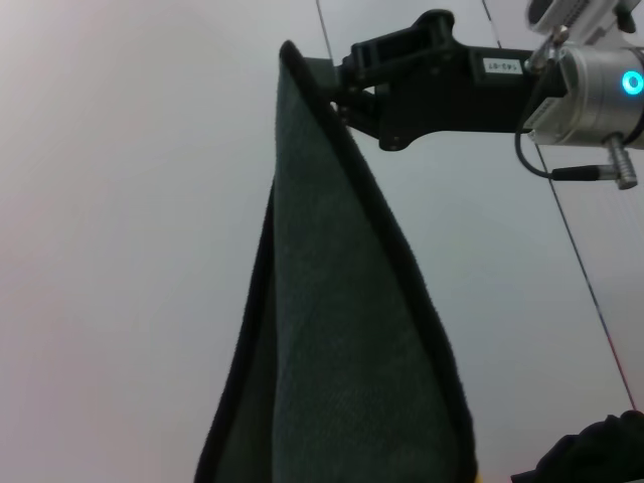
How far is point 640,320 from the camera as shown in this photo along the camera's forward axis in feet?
2.372

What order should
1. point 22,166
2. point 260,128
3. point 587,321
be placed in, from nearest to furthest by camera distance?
point 22,166
point 260,128
point 587,321

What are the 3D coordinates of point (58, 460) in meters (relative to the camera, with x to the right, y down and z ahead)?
(-0.168, 0.141, 0.404)

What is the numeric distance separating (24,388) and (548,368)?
1.661 ft

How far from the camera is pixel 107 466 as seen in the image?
41.5 centimetres

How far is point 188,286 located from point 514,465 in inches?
13.82

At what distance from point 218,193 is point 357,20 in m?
0.304

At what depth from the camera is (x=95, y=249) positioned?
45.8cm

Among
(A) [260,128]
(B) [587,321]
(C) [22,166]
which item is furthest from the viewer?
(B) [587,321]

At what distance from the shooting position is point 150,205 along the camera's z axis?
488 mm

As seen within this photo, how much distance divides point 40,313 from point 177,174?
0.154 meters

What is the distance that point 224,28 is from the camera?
23.60 inches

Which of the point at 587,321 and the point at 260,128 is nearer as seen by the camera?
the point at 260,128

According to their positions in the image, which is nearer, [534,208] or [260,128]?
[260,128]

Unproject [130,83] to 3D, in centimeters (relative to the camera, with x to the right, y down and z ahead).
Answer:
(-15.6, -13.7, 52.2)

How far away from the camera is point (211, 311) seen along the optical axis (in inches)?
18.81

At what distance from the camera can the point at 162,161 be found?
50.8 cm

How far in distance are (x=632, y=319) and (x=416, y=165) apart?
31.9 centimetres

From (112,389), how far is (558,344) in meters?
0.480

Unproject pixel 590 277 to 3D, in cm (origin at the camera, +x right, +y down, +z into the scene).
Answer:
(33.4, 4.0, 75.2)

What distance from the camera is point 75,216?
460 mm

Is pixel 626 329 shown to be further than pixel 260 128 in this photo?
Yes

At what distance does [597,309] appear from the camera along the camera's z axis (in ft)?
2.423
